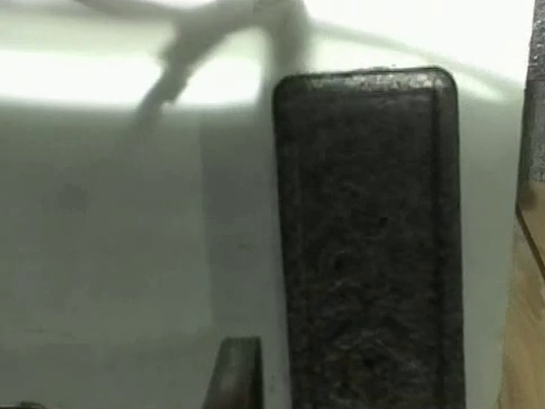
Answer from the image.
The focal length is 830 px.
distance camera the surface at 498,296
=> roughly 249 mm
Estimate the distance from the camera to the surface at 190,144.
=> roughly 261 mm
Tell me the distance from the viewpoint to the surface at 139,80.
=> roughly 261 mm
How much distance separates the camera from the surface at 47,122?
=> roughly 267 mm
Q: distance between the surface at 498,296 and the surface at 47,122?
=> roughly 149 mm
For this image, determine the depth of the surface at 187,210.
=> roughly 262 mm
